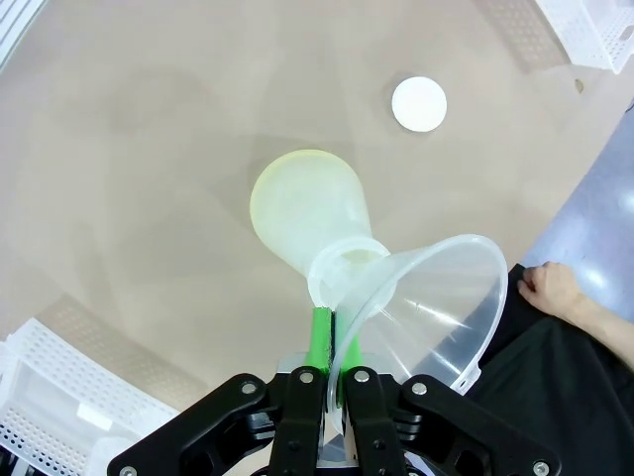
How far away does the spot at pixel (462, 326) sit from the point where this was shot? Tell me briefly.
Around 158 mm.
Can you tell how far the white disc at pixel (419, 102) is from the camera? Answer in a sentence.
I'd say 314 mm.
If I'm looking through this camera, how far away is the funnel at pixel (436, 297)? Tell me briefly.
Close to 159 mm.
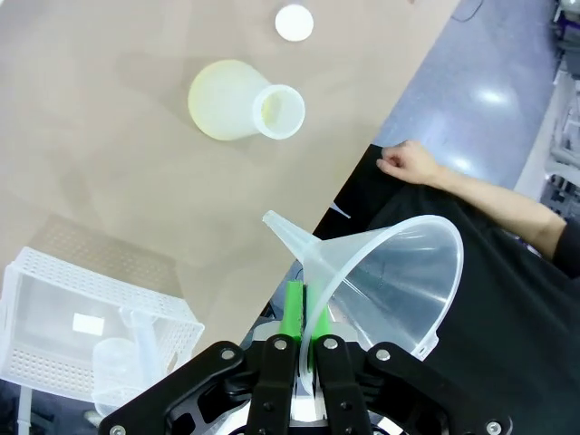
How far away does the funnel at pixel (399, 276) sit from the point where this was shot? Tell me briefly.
Around 168 mm.
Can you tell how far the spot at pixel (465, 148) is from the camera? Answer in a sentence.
I'd say 2108 mm.
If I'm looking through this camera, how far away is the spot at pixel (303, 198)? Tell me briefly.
Close to 522 mm.
